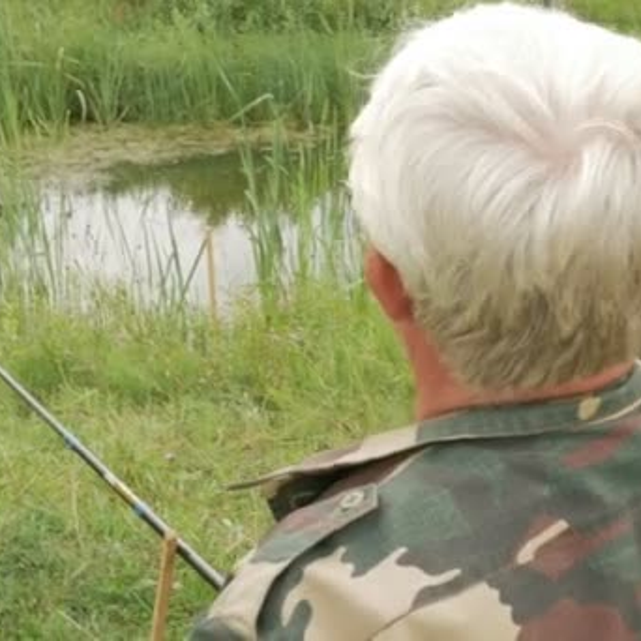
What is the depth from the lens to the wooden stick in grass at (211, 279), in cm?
392.4
